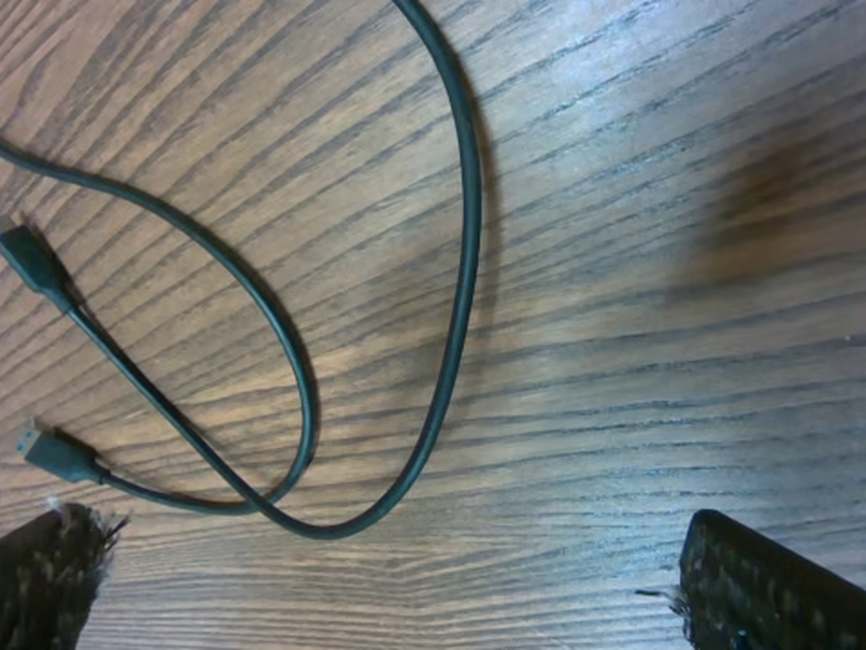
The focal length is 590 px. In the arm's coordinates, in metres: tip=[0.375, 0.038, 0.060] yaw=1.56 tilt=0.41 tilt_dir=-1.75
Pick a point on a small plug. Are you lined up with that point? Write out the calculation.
Small plug: at (51, 450)
Going straight down, the gripper lands at: (503, 371)
Gap right in the image ≈ -0.184 m
Gap up in the image ≈ -0.070 m
Image right, in the arm's axes = (cos(yaw), sin(yaw)) = (cos(1.56), sin(1.56)) = (0.011, 1.000)
Image up, in the arm's axes = (-sin(yaw), cos(yaw)) = (-1.000, 0.011)
Move = gap right × image right + gap up × image up = -0.184 × (0.011, 1.000) + (-0.070) × (-1.000, 0.011) = (0.068, -0.185) m
New position = tip + move = (0.375, 0.038) + (0.068, -0.185) = (0.443, -0.147) m
Distance to move = √(0.068² + (-0.185)²) = 0.197 m
Lined up (within 0.02 m)? 0.197 ≥ 0.02, so no
